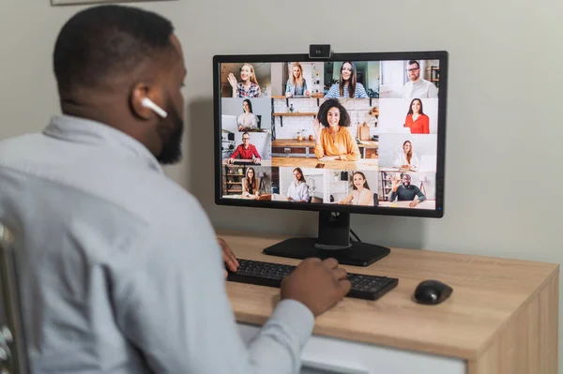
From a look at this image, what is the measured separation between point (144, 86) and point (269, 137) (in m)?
0.73

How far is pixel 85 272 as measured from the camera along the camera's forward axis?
90 centimetres

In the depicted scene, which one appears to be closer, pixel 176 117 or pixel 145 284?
pixel 145 284

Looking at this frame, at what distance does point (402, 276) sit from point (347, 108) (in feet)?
1.34

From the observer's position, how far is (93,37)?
1.02 metres

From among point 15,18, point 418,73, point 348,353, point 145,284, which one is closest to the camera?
point 145,284

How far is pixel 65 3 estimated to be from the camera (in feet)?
7.27

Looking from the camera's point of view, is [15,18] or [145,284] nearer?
[145,284]

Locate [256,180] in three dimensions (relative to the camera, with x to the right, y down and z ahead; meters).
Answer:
(-0.06, -0.02, 1.79)

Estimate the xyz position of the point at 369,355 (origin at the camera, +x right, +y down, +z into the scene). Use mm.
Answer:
(152, 294, 1245)

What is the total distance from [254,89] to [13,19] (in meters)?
1.03

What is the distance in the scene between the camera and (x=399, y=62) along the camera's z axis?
5.30ft

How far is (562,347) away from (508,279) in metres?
0.35

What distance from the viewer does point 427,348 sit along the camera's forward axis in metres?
1.18

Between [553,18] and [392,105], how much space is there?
42cm

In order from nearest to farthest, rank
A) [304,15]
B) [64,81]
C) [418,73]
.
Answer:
[64,81] < [418,73] < [304,15]

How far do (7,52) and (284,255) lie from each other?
4.10ft

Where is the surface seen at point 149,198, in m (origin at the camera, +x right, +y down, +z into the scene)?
(-0.17, 0.01, 0.91)

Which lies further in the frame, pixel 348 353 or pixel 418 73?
pixel 418 73

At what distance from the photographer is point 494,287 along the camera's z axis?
147 centimetres

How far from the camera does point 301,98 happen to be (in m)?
1.70

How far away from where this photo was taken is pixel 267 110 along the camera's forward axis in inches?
68.7

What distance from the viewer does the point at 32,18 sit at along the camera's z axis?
2.29m
